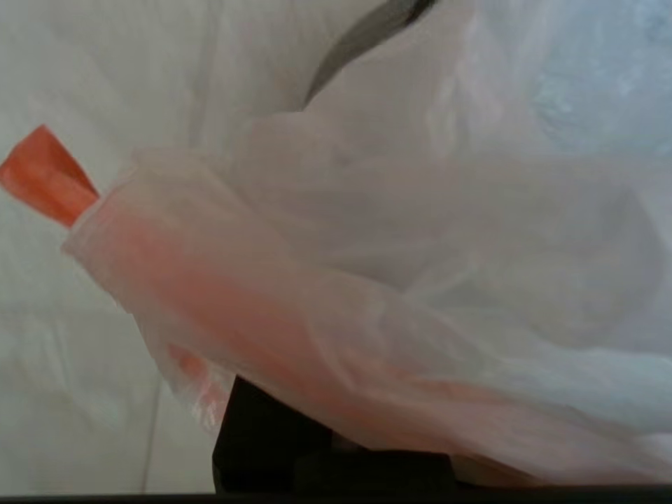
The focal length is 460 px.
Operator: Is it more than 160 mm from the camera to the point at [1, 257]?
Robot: Yes
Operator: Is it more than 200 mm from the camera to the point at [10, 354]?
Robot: Yes
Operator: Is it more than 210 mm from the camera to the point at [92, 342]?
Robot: Yes
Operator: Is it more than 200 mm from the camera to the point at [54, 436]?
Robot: Yes
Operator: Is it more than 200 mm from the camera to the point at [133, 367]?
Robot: Yes
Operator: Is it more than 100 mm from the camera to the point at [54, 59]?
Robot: Yes
